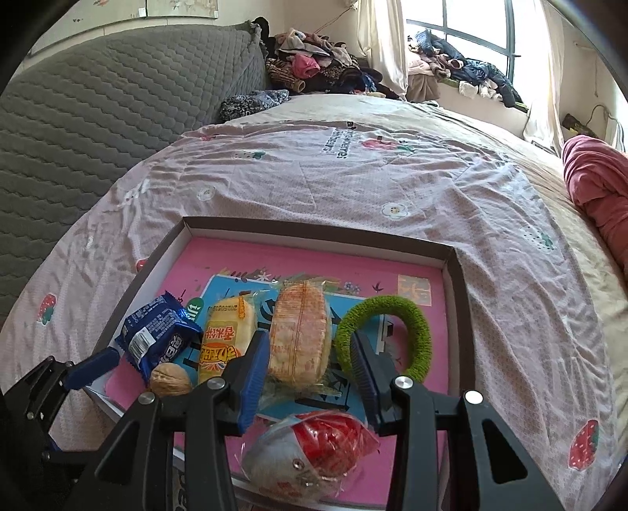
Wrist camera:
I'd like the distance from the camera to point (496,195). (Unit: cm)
30.1 centimeters
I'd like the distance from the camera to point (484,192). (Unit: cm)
30.5 centimeters
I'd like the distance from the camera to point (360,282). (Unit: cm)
21.6 centimeters
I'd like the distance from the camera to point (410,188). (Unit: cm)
30.3 centimeters
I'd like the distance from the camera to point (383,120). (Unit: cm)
64.9 centimeters
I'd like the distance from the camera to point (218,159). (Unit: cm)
42.2 centimeters
